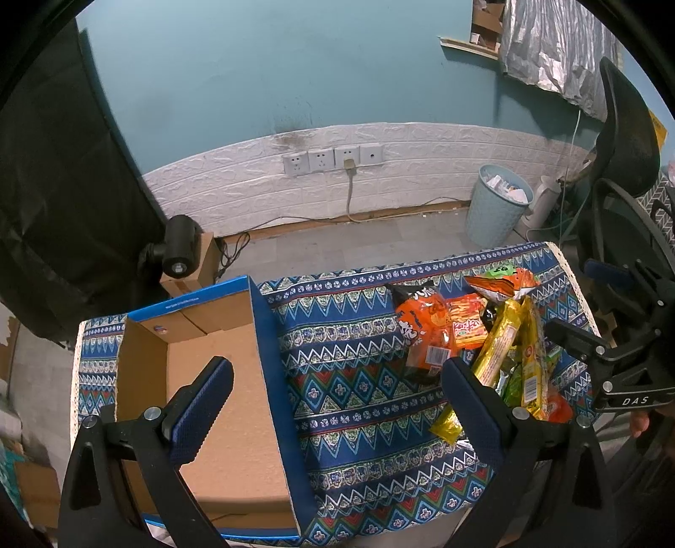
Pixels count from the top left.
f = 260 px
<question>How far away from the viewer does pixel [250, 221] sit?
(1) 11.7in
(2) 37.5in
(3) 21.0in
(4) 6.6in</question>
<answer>(2) 37.5in</answer>
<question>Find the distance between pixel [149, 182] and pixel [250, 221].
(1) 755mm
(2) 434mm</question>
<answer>(2) 434mm</answer>
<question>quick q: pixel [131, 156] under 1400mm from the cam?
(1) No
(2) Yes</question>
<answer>(2) Yes</answer>
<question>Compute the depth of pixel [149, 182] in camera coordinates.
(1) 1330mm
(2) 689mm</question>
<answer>(2) 689mm</answer>
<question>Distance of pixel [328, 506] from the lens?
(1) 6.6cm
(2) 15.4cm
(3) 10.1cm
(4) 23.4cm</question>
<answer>(4) 23.4cm</answer>
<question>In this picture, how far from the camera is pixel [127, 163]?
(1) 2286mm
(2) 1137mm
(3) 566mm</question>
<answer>(3) 566mm</answer>
